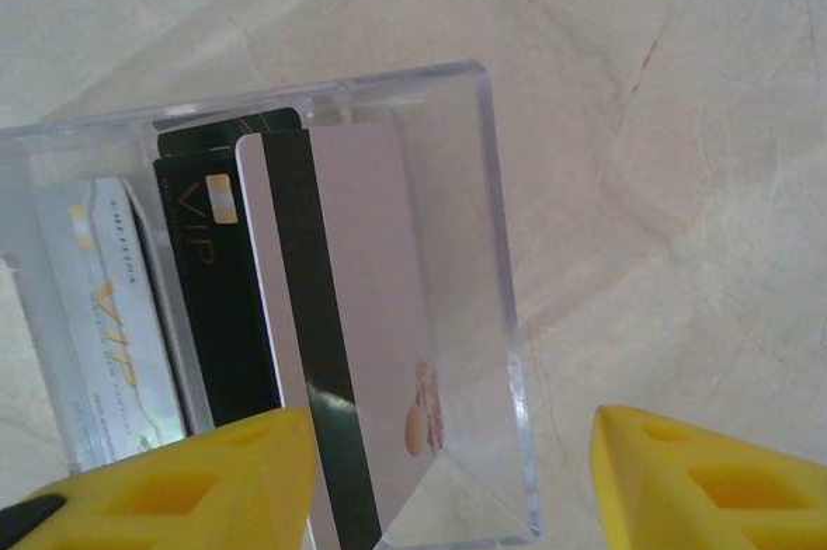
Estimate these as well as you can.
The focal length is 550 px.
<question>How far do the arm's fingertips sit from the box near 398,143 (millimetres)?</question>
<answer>87mm</answer>
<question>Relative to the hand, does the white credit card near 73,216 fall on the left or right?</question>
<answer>left</answer>
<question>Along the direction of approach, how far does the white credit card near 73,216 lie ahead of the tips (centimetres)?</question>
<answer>4.2cm</answer>
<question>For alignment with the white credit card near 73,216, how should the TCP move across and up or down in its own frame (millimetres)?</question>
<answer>left 84mm and up 21mm</answer>
